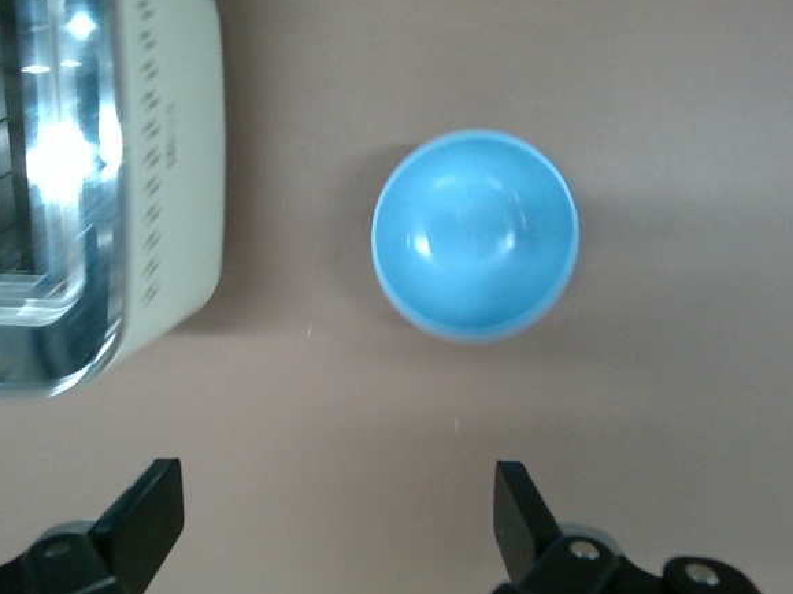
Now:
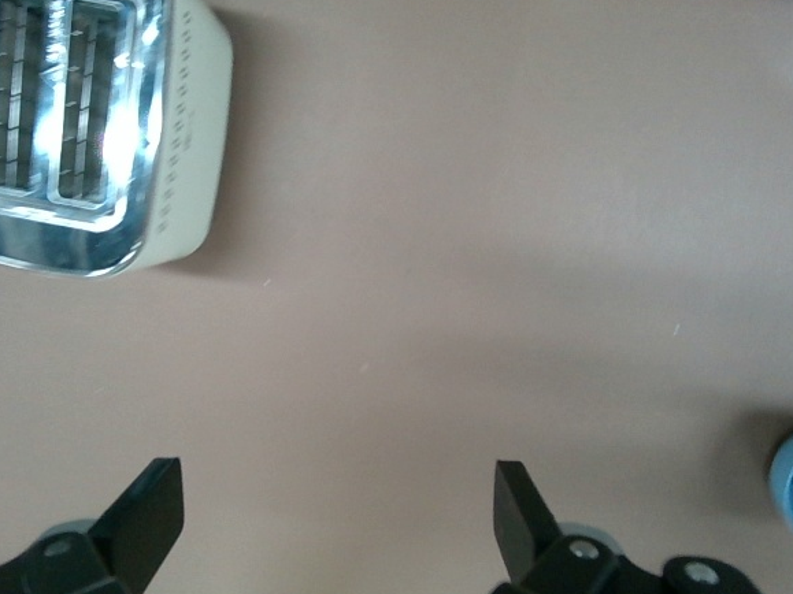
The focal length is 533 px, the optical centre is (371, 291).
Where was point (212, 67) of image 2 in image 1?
[193, 34]
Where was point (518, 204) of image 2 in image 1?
[647, 175]
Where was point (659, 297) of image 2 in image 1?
out of view
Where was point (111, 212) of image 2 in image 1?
[63, 287]
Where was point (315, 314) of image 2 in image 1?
[381, 363]
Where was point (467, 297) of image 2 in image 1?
[588, 313]
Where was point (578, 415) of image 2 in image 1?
[754, 450]
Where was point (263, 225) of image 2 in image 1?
[295, 252]
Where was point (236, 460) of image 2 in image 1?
[300, 564]
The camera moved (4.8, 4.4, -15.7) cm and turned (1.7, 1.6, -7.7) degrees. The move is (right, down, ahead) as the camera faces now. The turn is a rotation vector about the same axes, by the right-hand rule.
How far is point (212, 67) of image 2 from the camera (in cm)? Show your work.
In image 1: (193, 34)
Lens distortion: small
Without the rotation = (193, 34) rotated by (-1.7, -1.6, 7.7) degrees = (214, 29)
Parallax in y = 29 - 67 = -38 px
Pixels from centre = 29 - 291 = -262 px
Depth = (focal length * move down - pixels from centre * move ahead) / parallax = (533 * 4.4 - (-262) * (-15.7)) / (-38) = (2345.2 - 4113.4) / (-38) = -1768.2 / (-38) = 46.5 cm
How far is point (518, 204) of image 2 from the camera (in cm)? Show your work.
In image 1: (647, 175)
Lens distortion: small
Without the rotation = (647, 175) rotated by (-1.7, -1.6, 7.7) degrees = (639, 229)
Parallax in x = 639 - 518 = 121 px
Pixels from centre = 639 - 371 = 268 px
Depth = (focal length * move right - pixels from centre * move ahead) / parallax = (533 * 4.8 - 268 * (-15.7)) / 121 = (2558.4 - (-4207.6)) / 121 = 6766 / 121 = 55.9 cm
